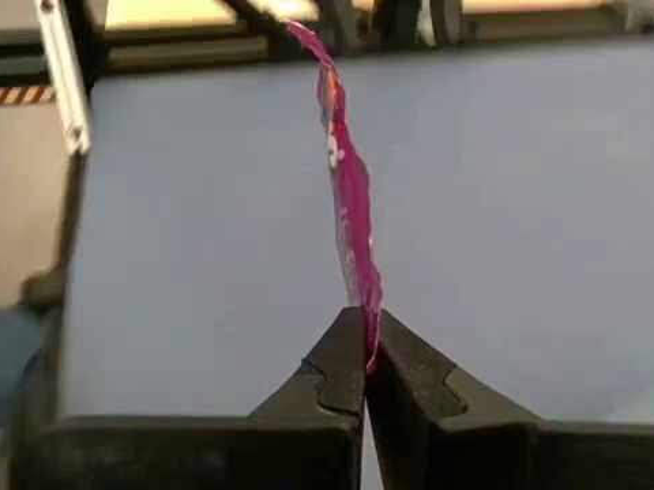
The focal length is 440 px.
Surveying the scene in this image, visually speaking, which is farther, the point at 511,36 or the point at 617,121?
the point at 511,36

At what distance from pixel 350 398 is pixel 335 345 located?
19 mm

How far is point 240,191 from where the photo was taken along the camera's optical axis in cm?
42.3

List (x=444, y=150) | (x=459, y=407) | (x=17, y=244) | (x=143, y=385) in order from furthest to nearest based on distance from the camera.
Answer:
(x=17, y=244) → (x=444, y=150) → (x=143, y=385) → (x=459, y=407)

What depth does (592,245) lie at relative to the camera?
1.348ft

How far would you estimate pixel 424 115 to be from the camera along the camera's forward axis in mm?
494

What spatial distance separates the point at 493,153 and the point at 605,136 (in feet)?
0.456

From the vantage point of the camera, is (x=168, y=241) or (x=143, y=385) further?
(x=168, y=241)

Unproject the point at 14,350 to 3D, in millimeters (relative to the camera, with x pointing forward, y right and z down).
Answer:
(327, -235, 79)

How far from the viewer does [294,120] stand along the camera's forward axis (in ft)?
1.567

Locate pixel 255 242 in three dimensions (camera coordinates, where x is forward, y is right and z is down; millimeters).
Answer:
(393, -64, -2)

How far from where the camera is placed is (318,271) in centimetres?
38.1

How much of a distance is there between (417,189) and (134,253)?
0.884 ft

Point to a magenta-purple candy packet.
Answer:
[346, 192]

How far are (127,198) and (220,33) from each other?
0.819 feet

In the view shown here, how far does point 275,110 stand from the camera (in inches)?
19.05

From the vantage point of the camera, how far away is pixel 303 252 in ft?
1.281

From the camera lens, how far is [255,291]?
1.206 ft
